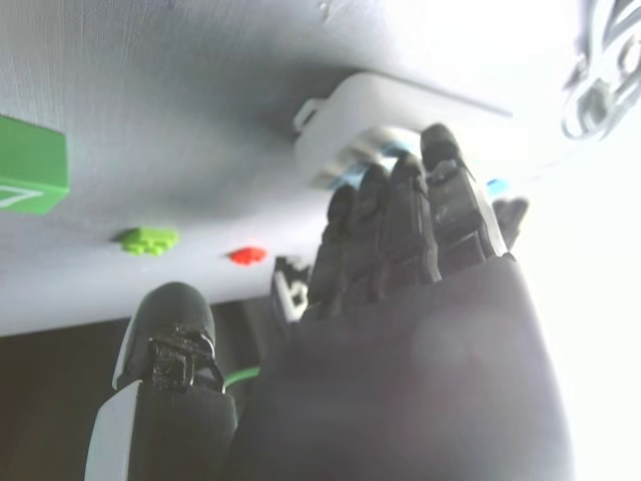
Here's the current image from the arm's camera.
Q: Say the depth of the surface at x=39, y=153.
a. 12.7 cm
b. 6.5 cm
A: a.
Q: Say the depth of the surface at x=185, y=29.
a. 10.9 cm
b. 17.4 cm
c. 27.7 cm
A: a.
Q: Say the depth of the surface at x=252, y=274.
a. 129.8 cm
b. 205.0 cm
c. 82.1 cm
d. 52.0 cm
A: d.
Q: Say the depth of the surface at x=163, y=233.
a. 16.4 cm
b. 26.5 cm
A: b.
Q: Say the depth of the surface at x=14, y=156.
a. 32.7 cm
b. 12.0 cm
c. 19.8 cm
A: b.
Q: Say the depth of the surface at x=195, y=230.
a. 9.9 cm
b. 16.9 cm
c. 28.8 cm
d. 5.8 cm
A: c.
